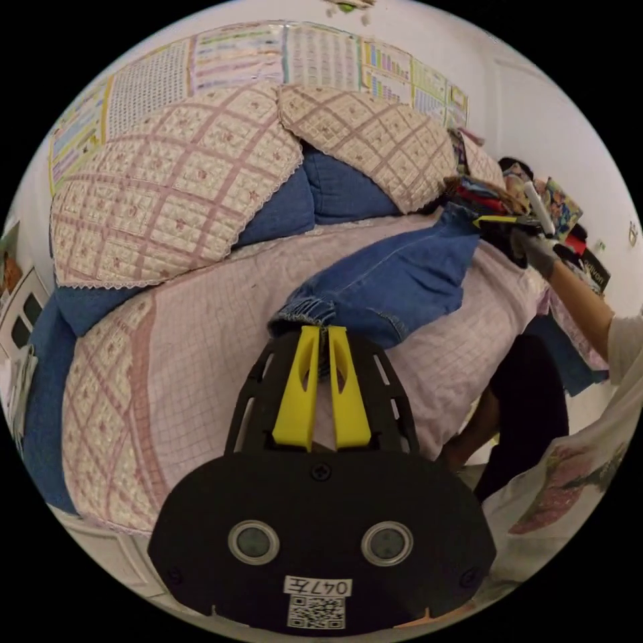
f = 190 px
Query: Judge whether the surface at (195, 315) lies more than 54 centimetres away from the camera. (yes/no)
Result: No.
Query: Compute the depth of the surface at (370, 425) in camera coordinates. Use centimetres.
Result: 6.5 centimetres.
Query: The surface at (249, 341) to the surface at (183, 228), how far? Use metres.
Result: 0.439 metres.
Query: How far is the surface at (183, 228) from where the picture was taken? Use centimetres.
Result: 43.0 centimetres.
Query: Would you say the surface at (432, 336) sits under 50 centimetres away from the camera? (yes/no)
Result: Yes.
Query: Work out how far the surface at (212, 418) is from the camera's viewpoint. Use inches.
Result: 10.3 inches.
